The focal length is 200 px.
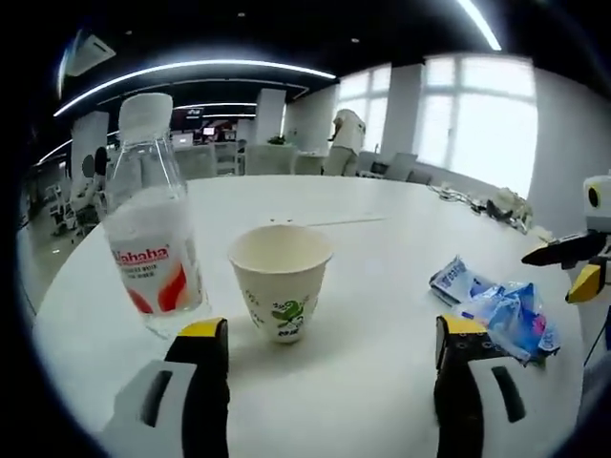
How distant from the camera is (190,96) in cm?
367.1

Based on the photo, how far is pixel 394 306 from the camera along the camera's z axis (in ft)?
0.68

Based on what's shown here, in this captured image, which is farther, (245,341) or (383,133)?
(383,133)

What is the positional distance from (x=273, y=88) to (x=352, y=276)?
6233 millimetres

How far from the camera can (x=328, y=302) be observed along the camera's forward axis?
0.675 feet

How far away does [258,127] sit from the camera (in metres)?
4.87

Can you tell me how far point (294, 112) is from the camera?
5.67 m

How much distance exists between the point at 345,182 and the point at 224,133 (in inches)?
229.91

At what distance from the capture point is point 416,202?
72.5cm

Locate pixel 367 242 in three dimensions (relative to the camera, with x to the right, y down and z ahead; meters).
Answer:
(0.072, 0.013, 0.349)

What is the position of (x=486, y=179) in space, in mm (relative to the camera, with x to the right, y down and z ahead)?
(1816, -627, 1693)

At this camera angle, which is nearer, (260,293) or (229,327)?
(260,293)

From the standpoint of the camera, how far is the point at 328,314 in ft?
0.62

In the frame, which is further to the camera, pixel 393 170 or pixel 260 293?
pixel 393 170

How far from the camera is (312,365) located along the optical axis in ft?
0.44

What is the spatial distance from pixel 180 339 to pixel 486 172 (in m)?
2.58

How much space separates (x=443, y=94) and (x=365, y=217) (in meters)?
2.73
